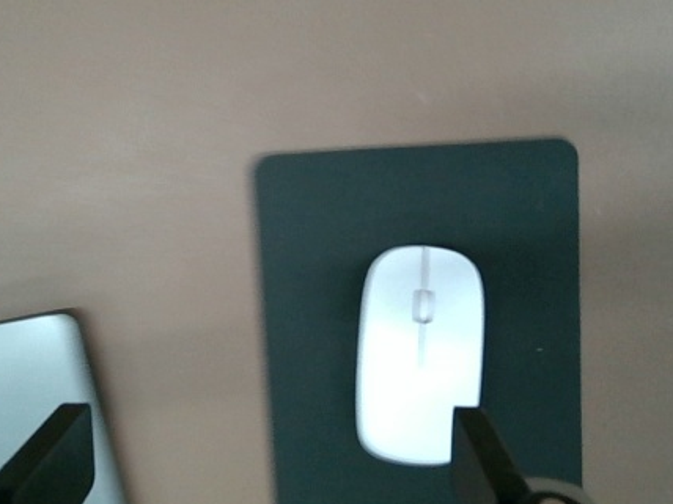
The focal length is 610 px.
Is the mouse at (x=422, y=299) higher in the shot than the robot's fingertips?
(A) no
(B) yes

(B)

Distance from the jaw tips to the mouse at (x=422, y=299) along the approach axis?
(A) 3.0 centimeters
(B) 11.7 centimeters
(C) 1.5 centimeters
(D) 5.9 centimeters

(B)

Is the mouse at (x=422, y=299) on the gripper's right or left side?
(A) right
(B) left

(A)

